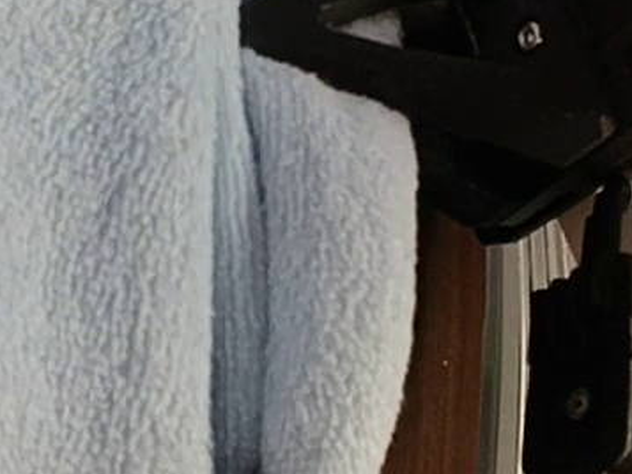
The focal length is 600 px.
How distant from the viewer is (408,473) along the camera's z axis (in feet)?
0.500

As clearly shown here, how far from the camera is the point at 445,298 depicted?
0.194 m

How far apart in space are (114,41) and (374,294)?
0.190 feet

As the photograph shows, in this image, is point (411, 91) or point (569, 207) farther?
point (569, 207)

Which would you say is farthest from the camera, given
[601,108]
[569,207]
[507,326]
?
[507,326]

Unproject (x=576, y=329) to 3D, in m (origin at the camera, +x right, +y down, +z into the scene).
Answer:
(0.057, 0.021, 0.122)

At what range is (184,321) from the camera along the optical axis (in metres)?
0.086

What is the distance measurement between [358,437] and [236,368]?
0.86 inches

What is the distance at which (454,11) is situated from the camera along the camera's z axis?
13.6cm

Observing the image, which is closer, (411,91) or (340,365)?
(340,365)

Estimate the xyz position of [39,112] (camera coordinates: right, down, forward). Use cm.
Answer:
(-4.0, -1.8, 7.9)

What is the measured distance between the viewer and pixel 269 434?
0.274ft

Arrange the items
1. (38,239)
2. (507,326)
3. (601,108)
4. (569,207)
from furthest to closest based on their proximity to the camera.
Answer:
1. (507,326)
2. (569,207)
3. (601,108)
4. (38,239)

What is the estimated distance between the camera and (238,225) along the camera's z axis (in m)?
0.097

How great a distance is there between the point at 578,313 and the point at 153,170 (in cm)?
9.4

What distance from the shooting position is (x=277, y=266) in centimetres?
9.3

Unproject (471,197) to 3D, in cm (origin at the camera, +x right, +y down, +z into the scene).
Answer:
(3.8, -1.0, 14.3)

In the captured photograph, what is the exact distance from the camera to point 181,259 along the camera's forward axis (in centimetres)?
8.8

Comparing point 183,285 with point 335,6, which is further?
point 335,6

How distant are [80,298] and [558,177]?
10.7 cm

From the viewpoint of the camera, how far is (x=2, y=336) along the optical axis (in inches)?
2.69

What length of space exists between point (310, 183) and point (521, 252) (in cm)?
20.0
